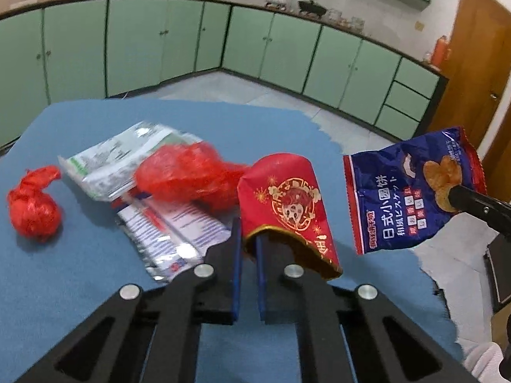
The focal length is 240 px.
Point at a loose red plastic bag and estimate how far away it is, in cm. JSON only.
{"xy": [183, 177], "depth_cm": 19.2}
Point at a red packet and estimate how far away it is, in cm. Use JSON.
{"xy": [284, 207], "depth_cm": 13.4}
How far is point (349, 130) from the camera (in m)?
1.851
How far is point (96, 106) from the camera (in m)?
0.362
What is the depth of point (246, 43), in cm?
217.5
